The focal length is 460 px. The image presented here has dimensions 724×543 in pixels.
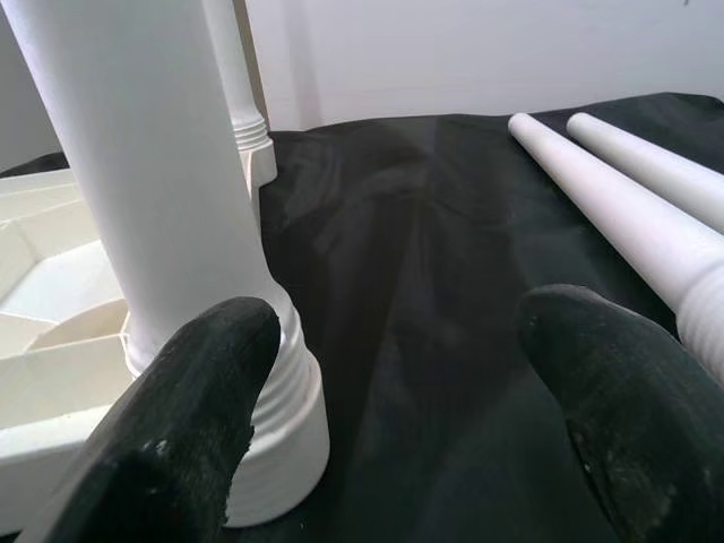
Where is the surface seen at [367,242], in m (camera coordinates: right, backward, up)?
(0.003, -0.350, 0.018)

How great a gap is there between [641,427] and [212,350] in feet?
0.213

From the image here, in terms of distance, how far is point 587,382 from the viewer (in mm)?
74

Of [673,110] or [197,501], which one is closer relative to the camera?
[197,501]

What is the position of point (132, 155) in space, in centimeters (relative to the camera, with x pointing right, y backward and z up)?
(-5.2, -10.3, 2.5)

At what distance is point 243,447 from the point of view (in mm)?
77

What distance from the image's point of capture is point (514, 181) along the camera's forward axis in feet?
1.457

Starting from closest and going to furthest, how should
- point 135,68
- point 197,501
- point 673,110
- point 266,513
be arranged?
point 197,501
point 135,68
point 266,513
point 673,110

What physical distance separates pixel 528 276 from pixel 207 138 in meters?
0.233

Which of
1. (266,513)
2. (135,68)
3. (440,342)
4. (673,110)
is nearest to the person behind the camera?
(135,68)

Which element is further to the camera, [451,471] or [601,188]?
[601,188]

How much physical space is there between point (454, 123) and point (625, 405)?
53.3 centimetres

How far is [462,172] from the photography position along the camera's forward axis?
18.77 inches

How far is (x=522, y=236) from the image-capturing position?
1.102ft

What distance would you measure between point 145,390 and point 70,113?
0.228ft

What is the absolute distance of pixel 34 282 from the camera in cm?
33.7

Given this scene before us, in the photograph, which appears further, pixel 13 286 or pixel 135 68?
pixel 13 286

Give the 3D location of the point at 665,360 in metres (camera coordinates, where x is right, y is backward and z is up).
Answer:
(0.044, -0.066, -0.014)

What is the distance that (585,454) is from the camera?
75mm

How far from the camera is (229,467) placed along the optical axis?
2.79 inches

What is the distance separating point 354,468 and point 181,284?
10.4cm

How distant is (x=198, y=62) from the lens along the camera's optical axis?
10.6cm

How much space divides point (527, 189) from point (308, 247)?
213 mm
